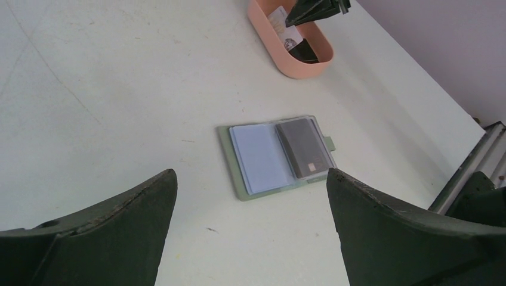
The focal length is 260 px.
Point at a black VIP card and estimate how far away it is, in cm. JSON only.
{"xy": [301, 141], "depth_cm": 36.8}
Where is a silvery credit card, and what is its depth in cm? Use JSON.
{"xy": [289, 34], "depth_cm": 45.8}
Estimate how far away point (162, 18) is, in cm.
41.1
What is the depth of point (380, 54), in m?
0.567
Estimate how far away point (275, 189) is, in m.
0.330
